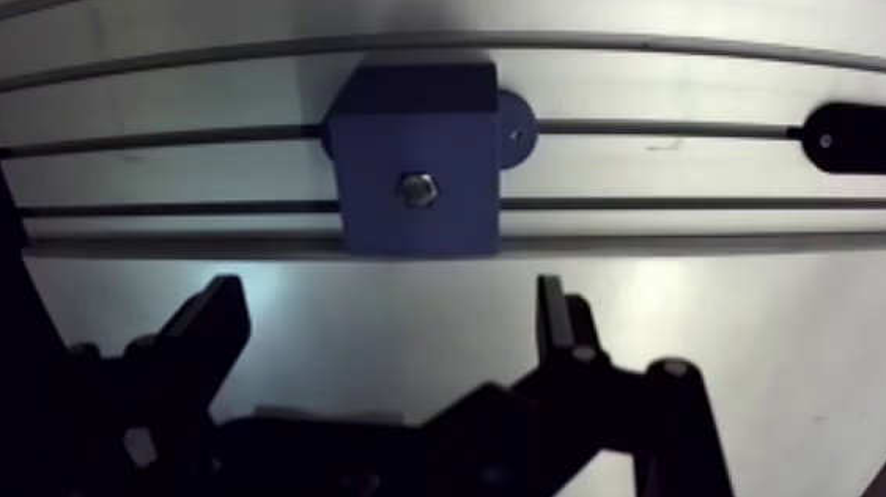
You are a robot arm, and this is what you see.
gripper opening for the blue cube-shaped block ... 7.3 cm.
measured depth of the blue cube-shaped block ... 25.4 cm.
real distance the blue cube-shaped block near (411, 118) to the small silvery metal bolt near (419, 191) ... 3.5 cm.
